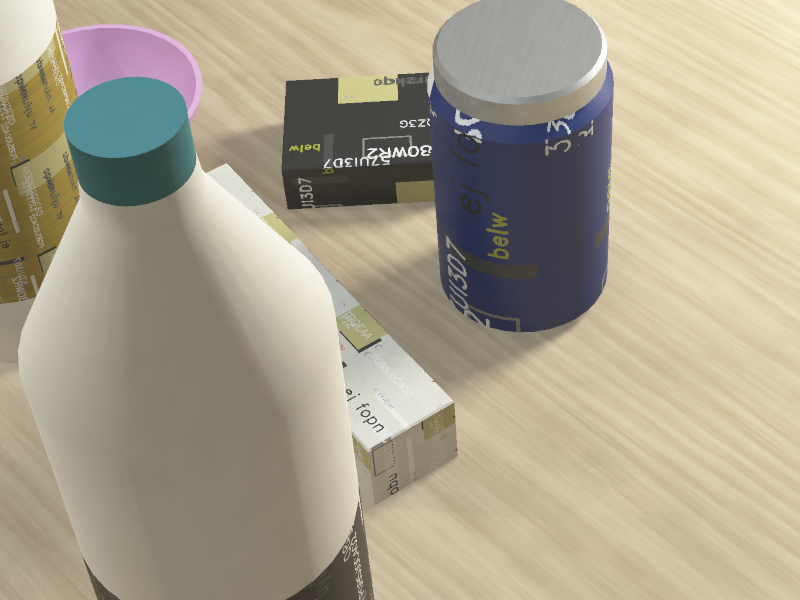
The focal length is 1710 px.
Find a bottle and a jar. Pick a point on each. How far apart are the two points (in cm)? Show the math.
Bottle: pixel (189, 377), depth: about 43.6 cm
Jar: pixel (521, 161), depth: about 69.2 cm
Gap across the image: about 12.8 cm
Depth gap = 69.2 - 43.6 = 25.6 cm
Total distance = sqrt(gap across the image^2 + depth gap^2) = sqrt(12.8^2 + 25.6^2) = 28.6 cm
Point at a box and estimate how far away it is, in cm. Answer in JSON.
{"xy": [357, 141], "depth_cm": 83.1}
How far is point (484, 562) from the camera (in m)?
0.692
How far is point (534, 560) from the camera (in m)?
0.691
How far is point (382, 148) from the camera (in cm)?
82.6
